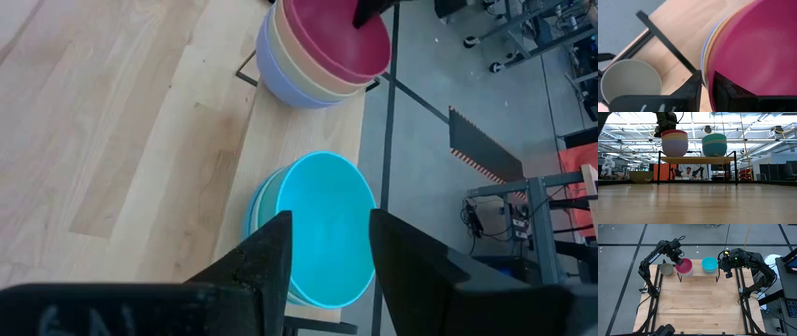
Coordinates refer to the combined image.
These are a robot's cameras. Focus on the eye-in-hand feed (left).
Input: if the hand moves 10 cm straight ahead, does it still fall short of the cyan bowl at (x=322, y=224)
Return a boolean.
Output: True
